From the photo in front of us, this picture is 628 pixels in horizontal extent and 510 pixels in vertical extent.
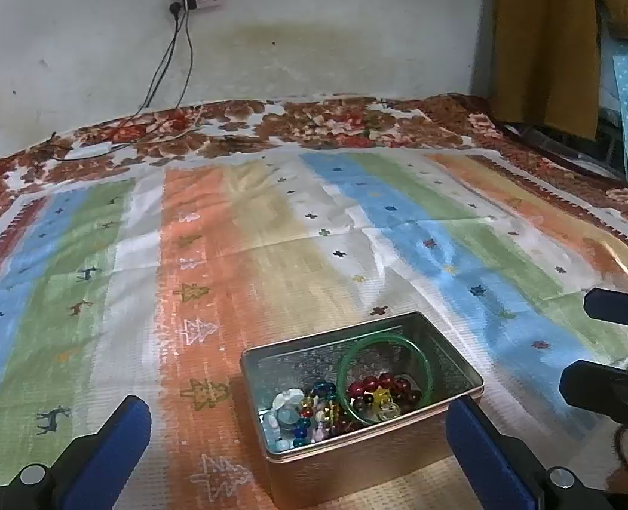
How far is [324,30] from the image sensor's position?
1082 millimetres

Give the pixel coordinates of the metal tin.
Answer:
[360, 412]

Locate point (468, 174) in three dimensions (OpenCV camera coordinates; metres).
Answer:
(0.382, -0.207, 0.845)

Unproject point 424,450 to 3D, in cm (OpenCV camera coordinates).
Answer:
(7.3, 12.3, 20.4)

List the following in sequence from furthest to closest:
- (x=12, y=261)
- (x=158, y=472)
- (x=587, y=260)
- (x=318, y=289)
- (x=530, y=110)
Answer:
1. (x=530, y=110)
2. (x=587, y=260)
3. (x=12, y=261)
4. (x=318, y=289)
5. (x=158, y=472)

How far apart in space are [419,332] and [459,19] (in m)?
1.459

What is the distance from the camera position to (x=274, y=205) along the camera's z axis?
0.608 m

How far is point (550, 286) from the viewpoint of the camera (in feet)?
1.416

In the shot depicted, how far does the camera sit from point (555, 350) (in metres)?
0.322

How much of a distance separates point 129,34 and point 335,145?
0.735 metres

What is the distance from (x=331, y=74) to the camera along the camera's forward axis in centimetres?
117.6

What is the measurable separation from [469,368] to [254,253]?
32.6cm

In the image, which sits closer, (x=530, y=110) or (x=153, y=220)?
(x=153, y=220)

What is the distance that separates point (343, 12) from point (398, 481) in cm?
131.0

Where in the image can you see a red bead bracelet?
(384, 381)

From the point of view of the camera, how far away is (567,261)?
19.74 inches

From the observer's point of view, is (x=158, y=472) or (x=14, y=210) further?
(x=14, y=210)

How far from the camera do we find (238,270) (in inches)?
17.42

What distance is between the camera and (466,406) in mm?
94

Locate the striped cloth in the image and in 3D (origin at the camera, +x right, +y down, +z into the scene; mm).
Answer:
[195, 239], at (-169, -24, 508)
